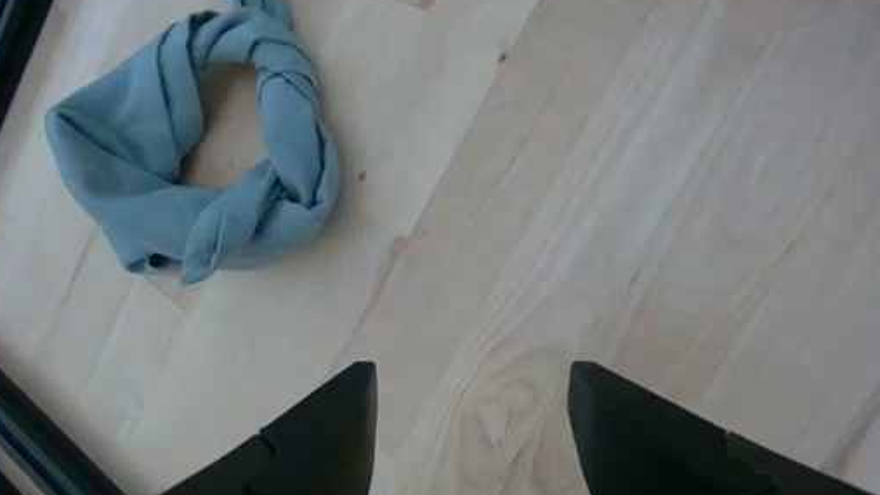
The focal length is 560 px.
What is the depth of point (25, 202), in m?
0.36
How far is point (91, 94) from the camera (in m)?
0.29
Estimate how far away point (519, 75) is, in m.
0.25
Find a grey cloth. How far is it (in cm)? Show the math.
Pixel: (122, 125)
Endpoints: (69, 189), (316, 93)
Apparent size = sqrt((316 - 69)**2 + (189 - 93)**2) = 265 px
True size ~ 12.7 cm
Distance = focal length * true size / apparent size = 560 * 12.7 / 265 = 26.8 cm
